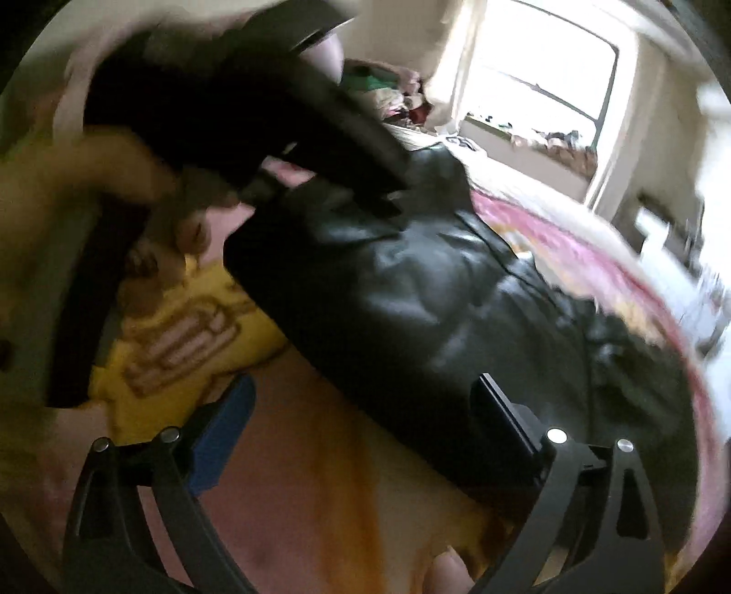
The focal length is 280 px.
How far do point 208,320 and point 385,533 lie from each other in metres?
0.171

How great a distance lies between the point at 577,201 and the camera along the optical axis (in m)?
2.256

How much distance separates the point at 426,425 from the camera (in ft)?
0.387

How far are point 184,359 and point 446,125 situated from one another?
114.66 inches

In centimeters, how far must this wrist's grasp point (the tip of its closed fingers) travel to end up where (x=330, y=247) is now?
6.9

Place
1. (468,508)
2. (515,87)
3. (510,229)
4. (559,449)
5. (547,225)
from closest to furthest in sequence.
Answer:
(559,449)
(468,508)
(510,229)
(547,225)
(515,87)

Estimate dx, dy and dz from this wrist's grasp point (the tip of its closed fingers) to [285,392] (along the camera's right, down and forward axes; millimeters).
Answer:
(-46, 17, 23)

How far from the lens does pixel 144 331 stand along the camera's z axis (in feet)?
0.500

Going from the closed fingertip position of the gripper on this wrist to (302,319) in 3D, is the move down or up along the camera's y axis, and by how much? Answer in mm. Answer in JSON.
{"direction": "up", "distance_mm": 27}

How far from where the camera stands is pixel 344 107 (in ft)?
0.213

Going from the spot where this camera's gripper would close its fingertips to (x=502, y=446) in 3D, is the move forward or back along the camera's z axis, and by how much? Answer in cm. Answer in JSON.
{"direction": "back", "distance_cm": 5.2}

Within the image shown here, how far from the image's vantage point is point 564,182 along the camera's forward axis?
2246 mm

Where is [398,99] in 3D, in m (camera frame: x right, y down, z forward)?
(0.257, -1.495, 1.689)

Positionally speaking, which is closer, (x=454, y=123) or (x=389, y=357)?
(x=389, y=357)

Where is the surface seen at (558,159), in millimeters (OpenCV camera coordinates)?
(2061, -1495, 2163)

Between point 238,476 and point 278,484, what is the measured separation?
0.80 inches

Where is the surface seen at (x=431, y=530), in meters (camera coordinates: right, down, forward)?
(0.034, 0.116, 0.102)

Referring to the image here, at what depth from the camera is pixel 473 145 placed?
7.666ft

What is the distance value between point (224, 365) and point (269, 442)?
5.7 centimetres

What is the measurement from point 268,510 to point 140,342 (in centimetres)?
13.7

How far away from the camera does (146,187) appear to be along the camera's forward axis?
6.1 centimetres

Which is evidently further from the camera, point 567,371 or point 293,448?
point 567,371

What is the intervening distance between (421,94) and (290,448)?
270.9 centimetres

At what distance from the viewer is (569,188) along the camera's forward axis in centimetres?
224.7

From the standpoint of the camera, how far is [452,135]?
2.384 m

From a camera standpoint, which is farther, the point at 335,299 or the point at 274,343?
the point at 274,343

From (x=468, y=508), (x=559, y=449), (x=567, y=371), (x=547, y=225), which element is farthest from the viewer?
(x=547, y=225)
